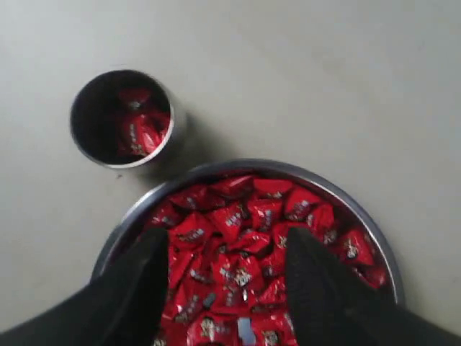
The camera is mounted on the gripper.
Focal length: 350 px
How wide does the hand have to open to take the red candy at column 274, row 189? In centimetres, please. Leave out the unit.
1.5
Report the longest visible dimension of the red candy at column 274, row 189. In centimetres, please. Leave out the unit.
2.7
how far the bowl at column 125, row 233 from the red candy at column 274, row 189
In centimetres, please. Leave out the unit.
11.6
